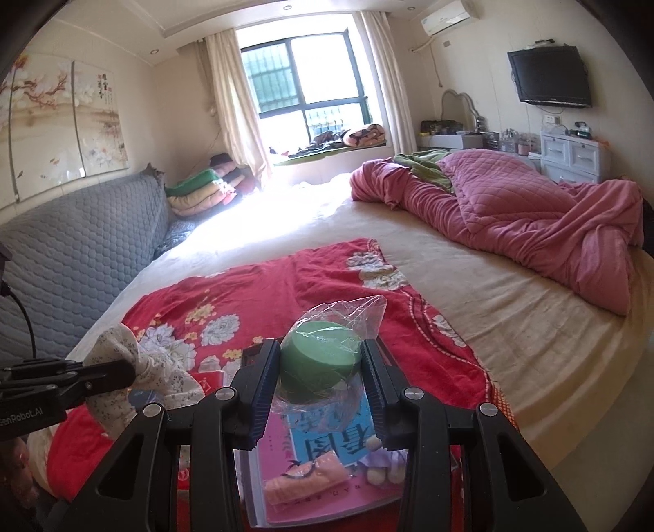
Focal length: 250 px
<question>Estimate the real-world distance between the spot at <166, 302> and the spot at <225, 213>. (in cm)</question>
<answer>123</answer>
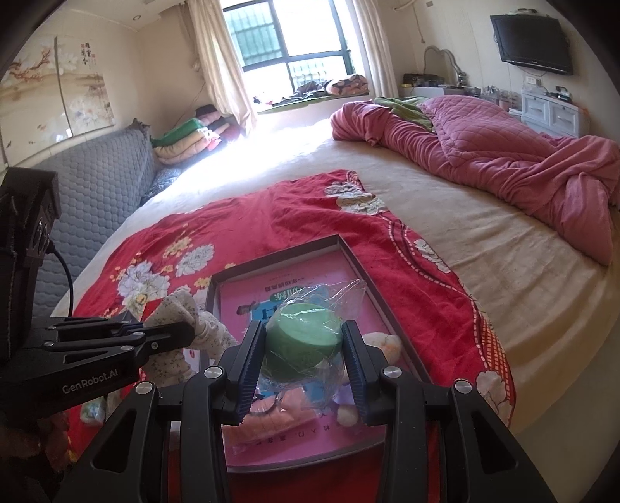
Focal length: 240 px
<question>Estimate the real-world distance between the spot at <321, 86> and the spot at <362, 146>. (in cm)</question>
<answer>251</answer>
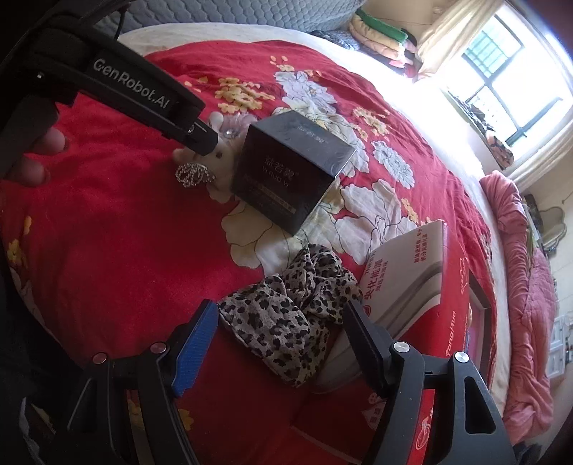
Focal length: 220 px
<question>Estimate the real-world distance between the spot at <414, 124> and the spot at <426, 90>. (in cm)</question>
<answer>199</answer>
